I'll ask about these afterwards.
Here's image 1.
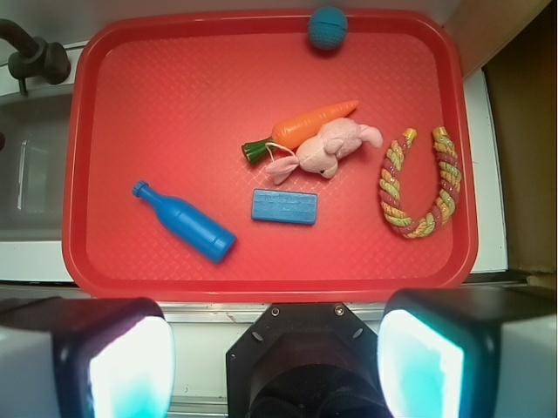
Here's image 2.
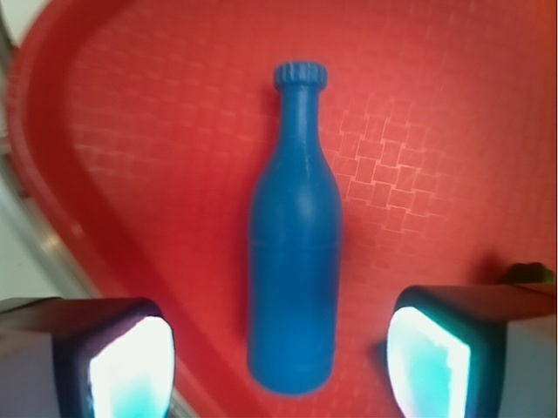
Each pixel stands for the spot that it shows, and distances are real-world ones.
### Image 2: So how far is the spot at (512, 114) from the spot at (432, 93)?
roughly 4.4 cm

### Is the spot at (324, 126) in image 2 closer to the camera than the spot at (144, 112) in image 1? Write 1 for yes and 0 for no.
1

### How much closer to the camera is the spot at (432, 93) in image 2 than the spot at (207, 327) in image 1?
18.9 cm

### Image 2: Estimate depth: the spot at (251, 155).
roughly 13.6 cm

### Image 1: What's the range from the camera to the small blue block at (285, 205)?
roughly 30.8 cm

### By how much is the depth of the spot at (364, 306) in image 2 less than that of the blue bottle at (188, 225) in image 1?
15.2 cm

